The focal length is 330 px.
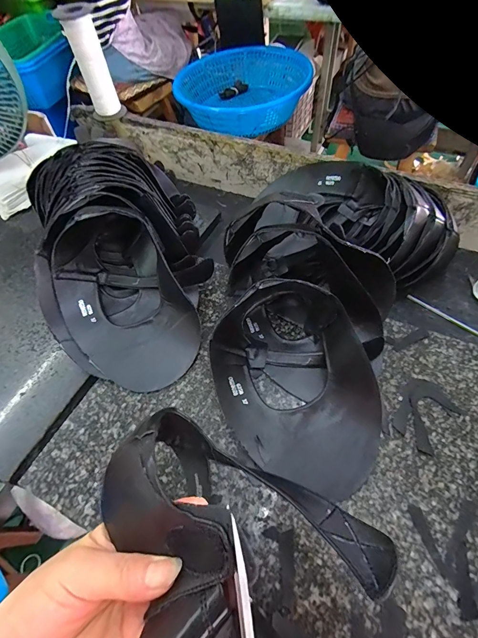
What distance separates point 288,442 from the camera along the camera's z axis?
1.084 feet

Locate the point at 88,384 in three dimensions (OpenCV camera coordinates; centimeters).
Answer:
(-18.2, 7.9, 39.6)

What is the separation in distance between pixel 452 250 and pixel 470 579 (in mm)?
357

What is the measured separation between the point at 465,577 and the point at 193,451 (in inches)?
9.72

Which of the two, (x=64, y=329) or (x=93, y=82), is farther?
(x=93, y=82)

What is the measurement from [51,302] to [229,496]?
304mm

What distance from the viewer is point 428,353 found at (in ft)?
1.273

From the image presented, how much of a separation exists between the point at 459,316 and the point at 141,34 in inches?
64.71

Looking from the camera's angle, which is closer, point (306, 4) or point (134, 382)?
point (134, 382)

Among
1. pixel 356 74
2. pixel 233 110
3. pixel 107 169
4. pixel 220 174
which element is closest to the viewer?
pixel 107 169

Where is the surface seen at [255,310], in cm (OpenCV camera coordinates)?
(2.2, -1.1, 43.0)

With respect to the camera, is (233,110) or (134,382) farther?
(233,110)

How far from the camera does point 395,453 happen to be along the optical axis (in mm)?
327

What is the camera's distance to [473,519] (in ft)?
0.962

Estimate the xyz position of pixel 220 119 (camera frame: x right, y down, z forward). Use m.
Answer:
(-0.069, -0.744, 1.224)

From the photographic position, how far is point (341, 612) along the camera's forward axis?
10.40 inches

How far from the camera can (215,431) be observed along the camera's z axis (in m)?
0.351

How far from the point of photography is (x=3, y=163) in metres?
0.579

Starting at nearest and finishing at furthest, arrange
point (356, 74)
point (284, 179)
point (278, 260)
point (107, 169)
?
point (107, 169)
point (278, 260)
point (284, 179)
point (356, 74)

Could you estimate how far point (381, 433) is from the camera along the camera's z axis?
1.110 feet

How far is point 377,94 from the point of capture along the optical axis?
42.10 inches

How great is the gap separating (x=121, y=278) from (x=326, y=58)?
6.170 feet

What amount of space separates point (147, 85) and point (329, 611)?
1808 mm
